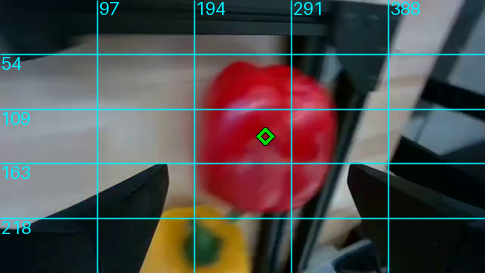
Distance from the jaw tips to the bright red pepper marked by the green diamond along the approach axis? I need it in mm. 18 millimetres.
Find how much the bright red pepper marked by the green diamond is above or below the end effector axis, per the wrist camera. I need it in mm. Up by 13 millimetres.
